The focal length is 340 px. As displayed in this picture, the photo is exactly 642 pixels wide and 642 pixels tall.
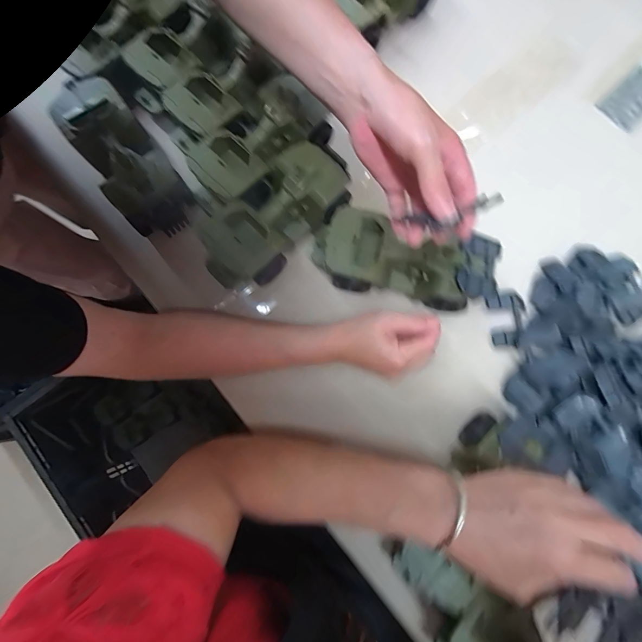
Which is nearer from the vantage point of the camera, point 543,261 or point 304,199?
point 304,199

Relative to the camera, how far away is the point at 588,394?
14.44 inches

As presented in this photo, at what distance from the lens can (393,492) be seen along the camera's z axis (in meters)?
0.27

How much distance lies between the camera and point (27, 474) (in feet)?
3.43

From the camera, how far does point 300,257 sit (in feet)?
1.42

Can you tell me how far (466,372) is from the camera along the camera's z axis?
1.348 feet

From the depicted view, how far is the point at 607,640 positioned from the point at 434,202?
484 millimetres

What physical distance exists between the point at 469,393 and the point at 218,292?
1.076ft

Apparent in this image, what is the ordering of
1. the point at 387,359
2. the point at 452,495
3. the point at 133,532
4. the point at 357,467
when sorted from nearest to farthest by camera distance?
the point at 133,532 < the point at 452,495 < the point at 357,467 < the point at 387,359

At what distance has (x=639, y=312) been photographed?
418 millimetres

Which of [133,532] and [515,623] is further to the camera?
[515,623]

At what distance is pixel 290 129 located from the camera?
15.75 inches

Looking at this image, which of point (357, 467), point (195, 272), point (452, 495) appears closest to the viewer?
point (452, 495)

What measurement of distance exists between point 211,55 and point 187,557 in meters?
0.55

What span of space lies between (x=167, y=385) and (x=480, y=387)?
2.948ft

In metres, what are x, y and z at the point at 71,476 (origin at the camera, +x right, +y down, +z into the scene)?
(-0.566, 0.354, 0.780)

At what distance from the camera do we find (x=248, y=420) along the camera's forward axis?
39.3 cm

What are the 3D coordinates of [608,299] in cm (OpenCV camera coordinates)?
(34.3, -2.6, 41.0)

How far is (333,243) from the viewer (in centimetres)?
37.1

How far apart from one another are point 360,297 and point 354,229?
0.09 metres

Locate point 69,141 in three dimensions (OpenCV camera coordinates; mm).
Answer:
(-288, -206, 393)

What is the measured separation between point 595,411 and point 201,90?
572mm
